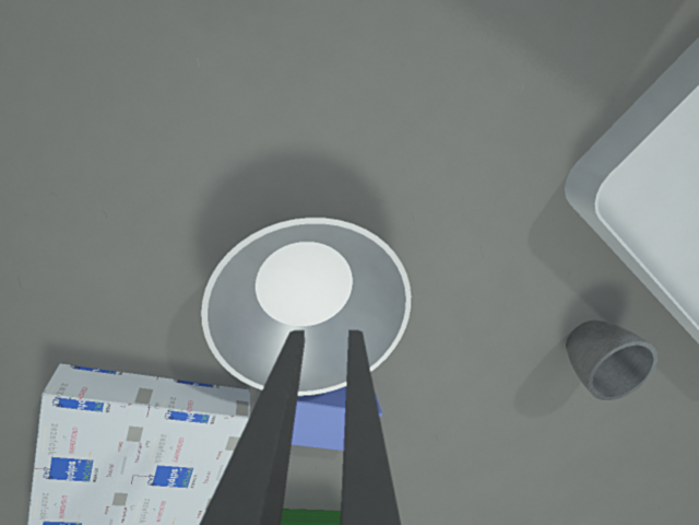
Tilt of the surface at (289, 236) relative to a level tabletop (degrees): 47 deg
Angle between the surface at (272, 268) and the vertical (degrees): 90 deg
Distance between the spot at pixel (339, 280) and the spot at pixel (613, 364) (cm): 24.2 centimetres
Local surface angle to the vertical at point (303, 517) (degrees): 0 deg
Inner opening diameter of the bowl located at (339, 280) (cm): 11.4 centimetres
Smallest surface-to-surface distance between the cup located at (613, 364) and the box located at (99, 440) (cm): 24.5 centimetres
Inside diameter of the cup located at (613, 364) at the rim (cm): 4.9 centimetres
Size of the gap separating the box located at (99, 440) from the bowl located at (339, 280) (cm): 3.7 centimetres
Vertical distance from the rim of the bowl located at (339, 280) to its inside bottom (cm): 3.4 centimetres
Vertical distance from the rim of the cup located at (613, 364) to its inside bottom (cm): 3.9 centimetres
